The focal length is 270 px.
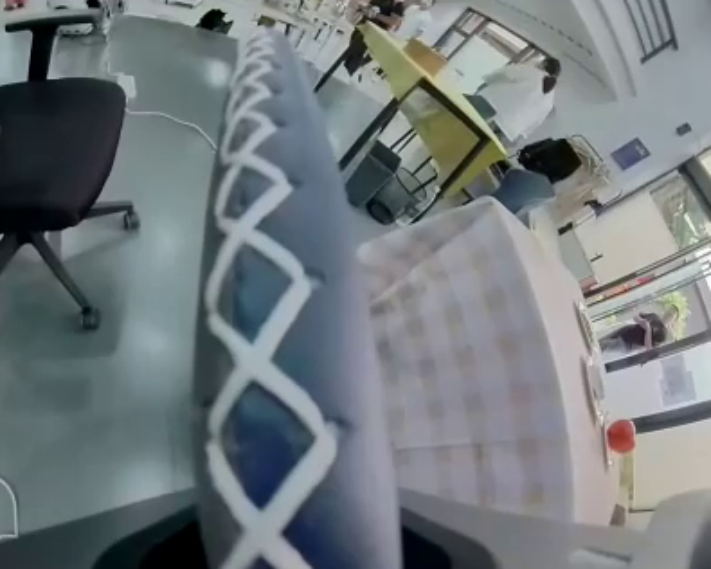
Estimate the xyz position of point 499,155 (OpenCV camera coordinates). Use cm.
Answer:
(78.4, -70.5, 143.4)

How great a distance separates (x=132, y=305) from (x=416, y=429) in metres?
0.847

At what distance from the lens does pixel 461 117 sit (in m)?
1.300

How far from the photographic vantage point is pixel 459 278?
0.492 metres

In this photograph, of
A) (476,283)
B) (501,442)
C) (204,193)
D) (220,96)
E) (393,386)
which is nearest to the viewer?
(501,442)

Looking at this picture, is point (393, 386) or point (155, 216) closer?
point (393, 386)

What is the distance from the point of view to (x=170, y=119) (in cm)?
113.3

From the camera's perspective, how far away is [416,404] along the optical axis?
0.510 meters

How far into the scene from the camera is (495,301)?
1.422ft

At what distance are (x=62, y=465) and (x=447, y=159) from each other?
2.230m

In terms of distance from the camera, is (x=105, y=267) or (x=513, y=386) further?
(x=105, y=267)

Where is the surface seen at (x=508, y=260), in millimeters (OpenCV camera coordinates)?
(242, -45, 430)

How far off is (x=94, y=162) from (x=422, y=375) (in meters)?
0.776

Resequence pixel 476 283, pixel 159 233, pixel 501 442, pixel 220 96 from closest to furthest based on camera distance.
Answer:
pixel 501 442, pixel 476 283, pixel 159 233, pixel 220 96

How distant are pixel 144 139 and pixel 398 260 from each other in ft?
4.142

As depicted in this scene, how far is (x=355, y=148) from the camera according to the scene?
4.454 feet

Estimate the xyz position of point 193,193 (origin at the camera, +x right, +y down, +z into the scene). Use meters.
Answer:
(-0.638, -0.404, 0.994)

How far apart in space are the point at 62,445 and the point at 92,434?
0.307ft

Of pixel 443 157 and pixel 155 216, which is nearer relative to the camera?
pixel 155 216

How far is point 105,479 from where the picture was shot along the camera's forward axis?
37.7cm

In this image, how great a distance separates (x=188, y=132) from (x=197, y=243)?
0.727 m

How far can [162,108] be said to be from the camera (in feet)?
3.768

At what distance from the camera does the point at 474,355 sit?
0.442 meters
